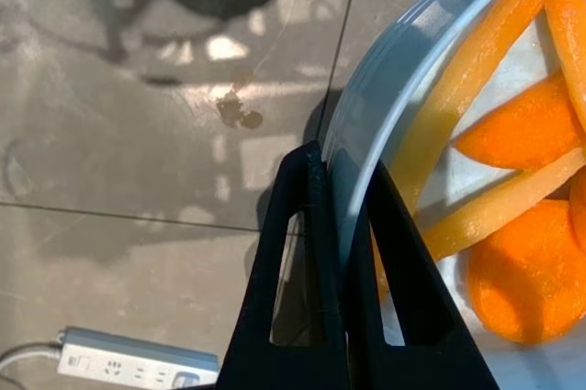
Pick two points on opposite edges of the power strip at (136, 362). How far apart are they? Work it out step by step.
Physical size: about 6.3 cm
Edge pixels: (132, 387), (140, 341)
Size in pixels = sqrt((140 - 132)^2 + (387 - 341)^2) = 47 px
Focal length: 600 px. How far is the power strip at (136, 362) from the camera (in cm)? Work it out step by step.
Depth = focal length * physical size / size in pixels = 600 * 6.3 / 47 = 80.4 cm
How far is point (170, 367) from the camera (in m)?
0.818
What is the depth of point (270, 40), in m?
0.649
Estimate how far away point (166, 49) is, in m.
0.639
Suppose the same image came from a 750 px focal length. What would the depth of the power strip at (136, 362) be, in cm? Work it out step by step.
Depth = focal length * physical size / size in pixels = 750 * 6.3 / 47 = 100.5 cm
